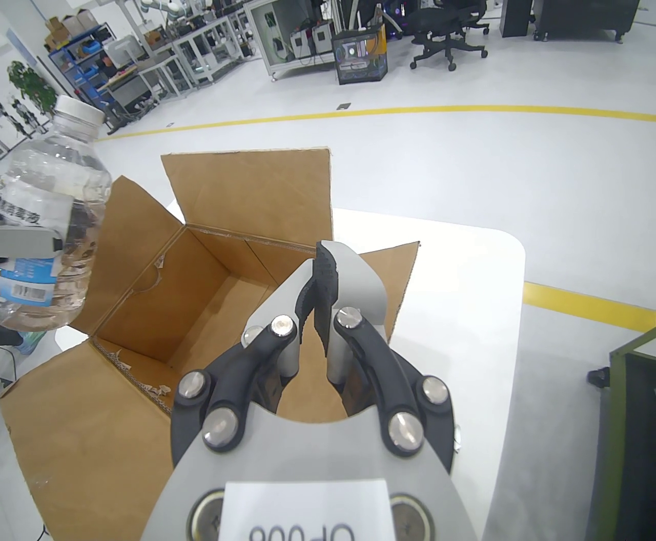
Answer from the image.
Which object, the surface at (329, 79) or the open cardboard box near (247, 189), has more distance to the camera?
surface at (329, 79)
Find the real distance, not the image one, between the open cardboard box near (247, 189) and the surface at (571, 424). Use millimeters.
1096
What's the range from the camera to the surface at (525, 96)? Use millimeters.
1634
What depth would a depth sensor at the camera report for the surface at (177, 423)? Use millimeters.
65
